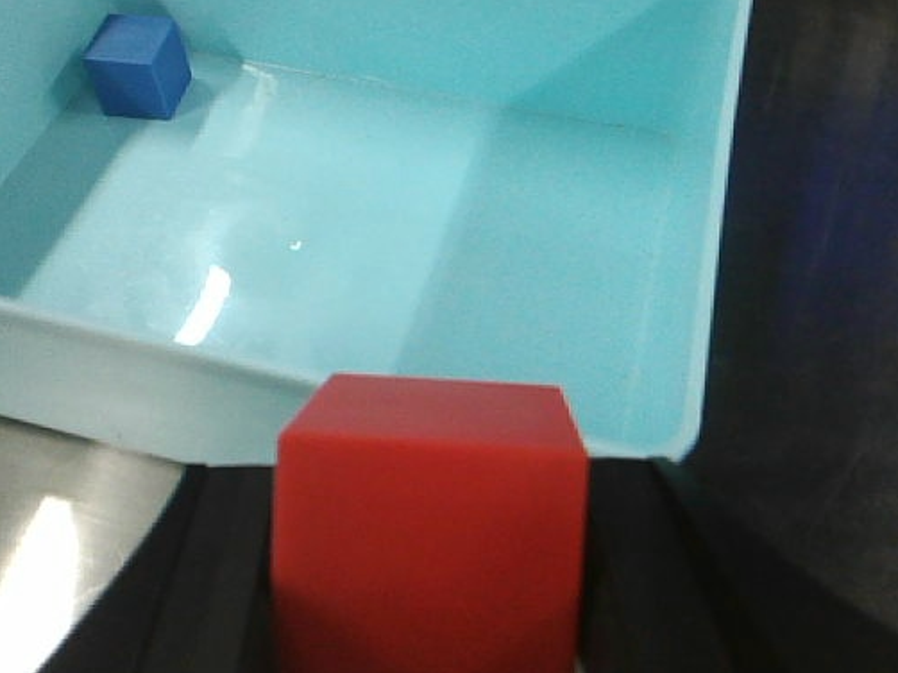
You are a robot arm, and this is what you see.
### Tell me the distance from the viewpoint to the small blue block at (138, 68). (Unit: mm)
Depth: 416 mm.

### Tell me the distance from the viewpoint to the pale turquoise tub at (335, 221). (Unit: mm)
Depth: 396 mm.

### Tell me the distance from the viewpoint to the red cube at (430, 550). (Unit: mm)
Depth: 94 mm.

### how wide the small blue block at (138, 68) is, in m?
0.05 m, roughly.

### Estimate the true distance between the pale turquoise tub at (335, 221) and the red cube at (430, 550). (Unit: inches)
Estimated: 12 in.

